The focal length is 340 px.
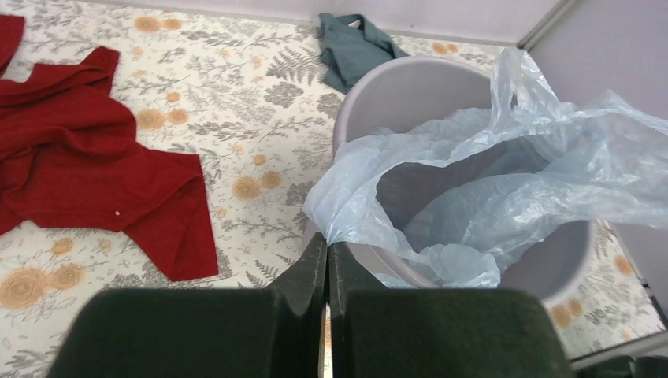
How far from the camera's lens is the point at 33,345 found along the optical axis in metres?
0.36

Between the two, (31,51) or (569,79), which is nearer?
(31,51)

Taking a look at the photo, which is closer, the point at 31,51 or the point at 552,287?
the point at 552,287

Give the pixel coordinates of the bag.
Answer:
(473, 180)

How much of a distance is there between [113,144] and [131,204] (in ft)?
0.29

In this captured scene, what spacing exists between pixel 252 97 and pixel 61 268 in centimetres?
36.3

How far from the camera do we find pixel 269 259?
0.47m

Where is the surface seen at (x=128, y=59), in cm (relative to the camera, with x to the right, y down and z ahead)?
(-33.7, -21.6, 54.3)

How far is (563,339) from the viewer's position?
55.0cm

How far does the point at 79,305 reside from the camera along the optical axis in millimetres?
387

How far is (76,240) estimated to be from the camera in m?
0.41

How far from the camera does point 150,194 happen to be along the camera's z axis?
439 mm

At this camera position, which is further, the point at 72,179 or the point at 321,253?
the point at 72,179

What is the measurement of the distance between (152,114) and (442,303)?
1.892 ft

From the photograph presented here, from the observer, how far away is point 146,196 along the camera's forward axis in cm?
43.6

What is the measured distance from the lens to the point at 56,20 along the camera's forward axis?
53.7 centimetres

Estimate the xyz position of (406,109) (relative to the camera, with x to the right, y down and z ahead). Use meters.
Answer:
(0.076, -0.089, 0.361)

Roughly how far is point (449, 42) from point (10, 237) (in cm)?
88.4
